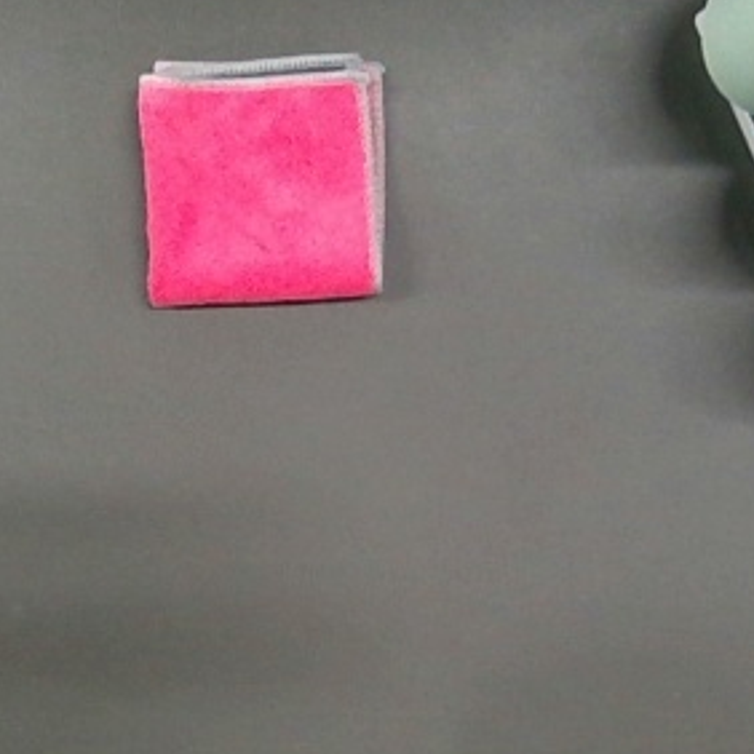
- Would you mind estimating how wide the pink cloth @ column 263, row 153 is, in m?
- About 0.116 m
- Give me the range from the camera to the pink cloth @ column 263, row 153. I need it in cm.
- About 51.4 cm
